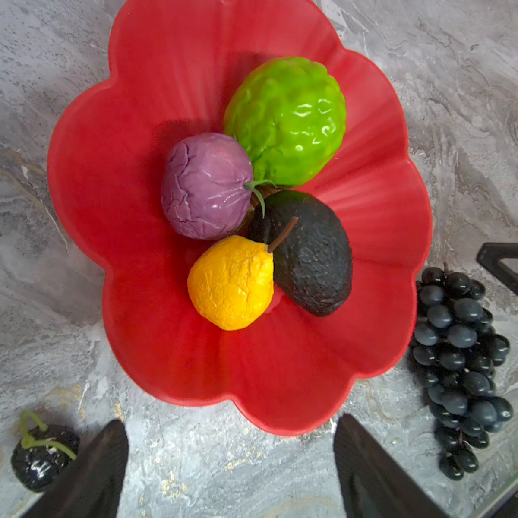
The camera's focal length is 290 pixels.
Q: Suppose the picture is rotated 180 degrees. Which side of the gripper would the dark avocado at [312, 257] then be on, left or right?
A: Left.
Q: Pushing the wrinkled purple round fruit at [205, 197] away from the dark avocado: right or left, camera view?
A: Left.
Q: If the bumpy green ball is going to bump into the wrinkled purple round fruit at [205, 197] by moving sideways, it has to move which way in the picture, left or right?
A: Left.
